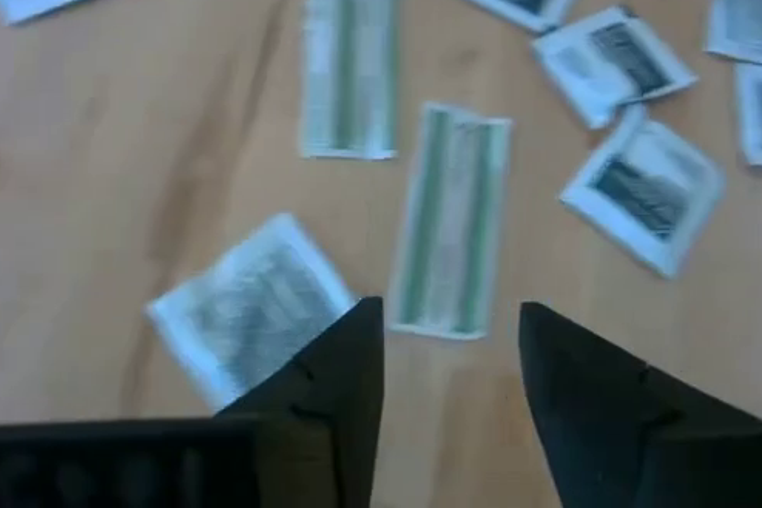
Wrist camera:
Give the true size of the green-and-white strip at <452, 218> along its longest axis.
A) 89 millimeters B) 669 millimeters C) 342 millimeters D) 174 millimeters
A)
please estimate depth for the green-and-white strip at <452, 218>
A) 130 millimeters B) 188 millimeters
B)
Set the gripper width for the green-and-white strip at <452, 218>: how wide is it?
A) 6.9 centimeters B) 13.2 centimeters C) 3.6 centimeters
C)
